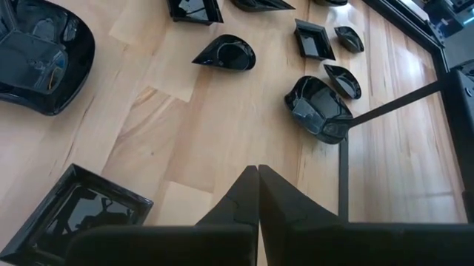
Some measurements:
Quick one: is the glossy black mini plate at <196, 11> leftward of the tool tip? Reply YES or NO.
YES
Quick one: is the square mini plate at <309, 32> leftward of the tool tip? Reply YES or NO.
NO
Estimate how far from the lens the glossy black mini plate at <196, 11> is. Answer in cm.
~27.3 cm
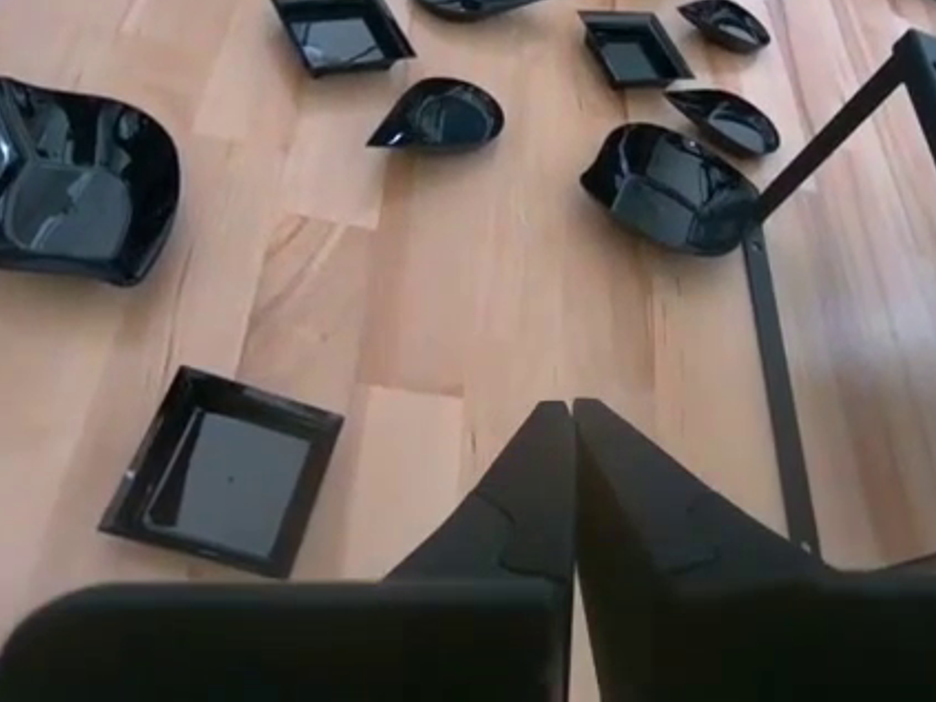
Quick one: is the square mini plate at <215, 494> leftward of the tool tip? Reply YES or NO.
YES
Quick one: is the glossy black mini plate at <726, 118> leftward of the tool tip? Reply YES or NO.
NO
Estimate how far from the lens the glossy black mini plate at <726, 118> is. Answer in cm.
~45.3 cm
